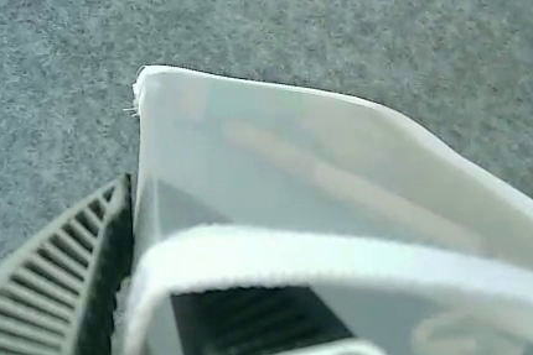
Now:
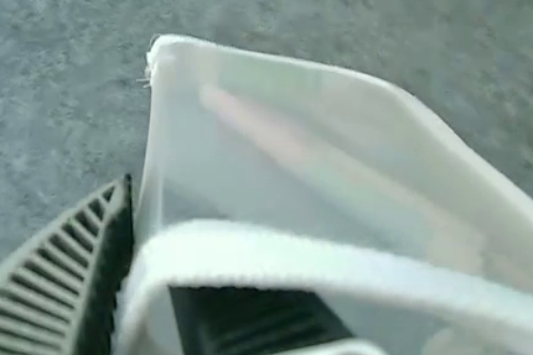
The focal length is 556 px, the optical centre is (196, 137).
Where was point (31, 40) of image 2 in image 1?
[78, 57]
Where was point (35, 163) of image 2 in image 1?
[64, 180]
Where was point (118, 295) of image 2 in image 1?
on the gripper
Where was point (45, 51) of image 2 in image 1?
[90, 70]
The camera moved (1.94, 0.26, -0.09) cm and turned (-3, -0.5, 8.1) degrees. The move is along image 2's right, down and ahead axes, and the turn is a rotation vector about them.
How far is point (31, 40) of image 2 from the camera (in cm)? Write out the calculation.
Same point in image 1: (78, 57)
Lens distortion: small
Without the rotation = (78, 57) rotated by (3, 0.5, -8.1) degrees = (70, 45)
Disparity in x = 70 − 31 = 39 px
Pixels from centre = 70 − 196 = -126 px
Depth = (focal length × move right − pixels from centre × move ahead) / disparity = (556 × 1.94 − (-126) × (-0.09)) / 39 = (1078.64 − 11.34) / 39 = 1067.3 / 39 = 27.4 cm
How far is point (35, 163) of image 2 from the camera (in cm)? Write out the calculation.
Same point in image 1: (64, 180)
Lens distortion: small
Without the rotation = (64, 180) rotated by (3, 0.5, -8.1) degrees = (75, 169)
Disparity in x = 75 − 35 = 40 px
Pixels from centre = 75 − 196 = -121 px
Depth = (focal length × move right − pixels from centre × move ahead) / disparity = (556 × 1.94 − (-121) × (-0.09)) / 40 = (1078.64 − 10.89) / 40 = 1067.75 / 40 = 26.7 cm
